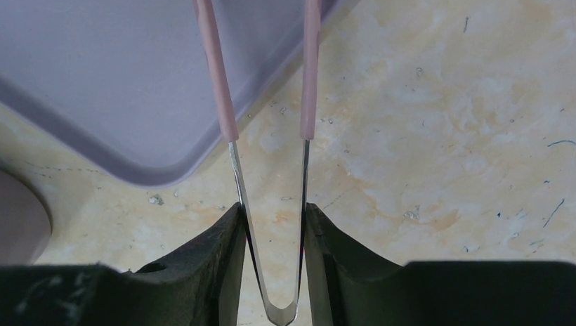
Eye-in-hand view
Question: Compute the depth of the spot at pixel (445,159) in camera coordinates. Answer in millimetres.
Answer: 192 mm

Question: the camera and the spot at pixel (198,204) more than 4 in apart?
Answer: yes

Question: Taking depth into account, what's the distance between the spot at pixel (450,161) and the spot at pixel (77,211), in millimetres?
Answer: 245 mm

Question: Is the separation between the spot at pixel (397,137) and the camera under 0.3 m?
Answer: yes

